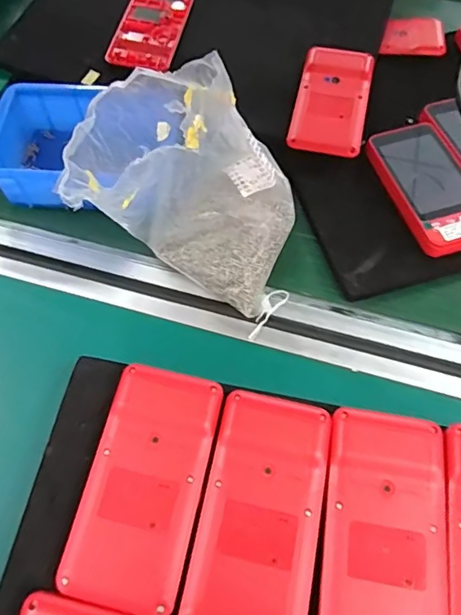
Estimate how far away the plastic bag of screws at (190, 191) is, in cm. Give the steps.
Opposite edges: (63, 152), (288, 296)
Actual size ≈ 18.5 cm
Apparent size = √((288 - 63)² + (296 - 152)²) = 267 px
Focal length ≈ 530 px
Distance from the camera = focal length · actual size / apparent size = 530 · 18.5 / 267 = 36.7 cm
